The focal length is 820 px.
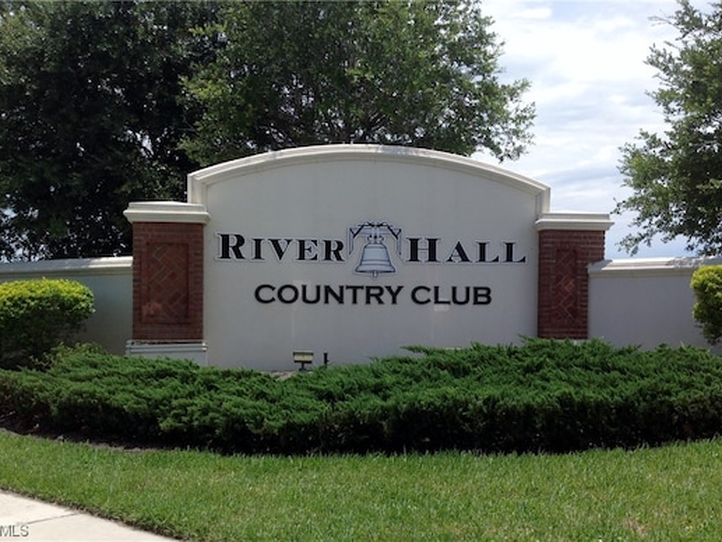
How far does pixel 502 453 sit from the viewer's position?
293 inches

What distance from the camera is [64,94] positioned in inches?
669

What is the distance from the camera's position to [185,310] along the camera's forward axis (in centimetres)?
1155

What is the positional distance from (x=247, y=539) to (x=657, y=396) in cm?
426

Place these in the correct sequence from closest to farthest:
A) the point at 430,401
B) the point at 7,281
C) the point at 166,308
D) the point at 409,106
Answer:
the point at 430,401 → the point at 166,308 → the point at 7,281 → the point at 409,106

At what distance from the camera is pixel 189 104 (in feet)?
59.3

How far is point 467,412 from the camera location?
7.47 m

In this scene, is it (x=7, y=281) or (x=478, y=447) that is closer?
(x=478, y=447)

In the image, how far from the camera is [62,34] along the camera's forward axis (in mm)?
16528

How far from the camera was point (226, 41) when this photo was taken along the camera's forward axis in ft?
60.8

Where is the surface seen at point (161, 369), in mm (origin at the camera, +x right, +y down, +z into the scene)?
(-2133, 1053, 8900)

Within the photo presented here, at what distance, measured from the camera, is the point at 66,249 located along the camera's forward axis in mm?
19058

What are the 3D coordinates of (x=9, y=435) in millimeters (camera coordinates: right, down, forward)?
(-3696, 1725, 8806)

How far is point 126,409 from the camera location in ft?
26.3

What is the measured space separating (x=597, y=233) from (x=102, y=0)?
1087 cm

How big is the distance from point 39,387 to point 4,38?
10037 millimetres

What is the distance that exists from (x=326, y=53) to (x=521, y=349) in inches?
381

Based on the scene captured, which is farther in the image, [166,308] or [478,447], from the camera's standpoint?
[166,308]

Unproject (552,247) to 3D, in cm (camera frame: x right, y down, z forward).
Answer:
(287, -35, 1226)

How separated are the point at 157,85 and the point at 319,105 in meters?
3.81

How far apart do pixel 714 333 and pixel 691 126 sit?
5.00 meters

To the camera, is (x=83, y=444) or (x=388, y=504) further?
(x=83, y=444)

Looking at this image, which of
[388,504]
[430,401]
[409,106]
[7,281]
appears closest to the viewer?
[388,504]
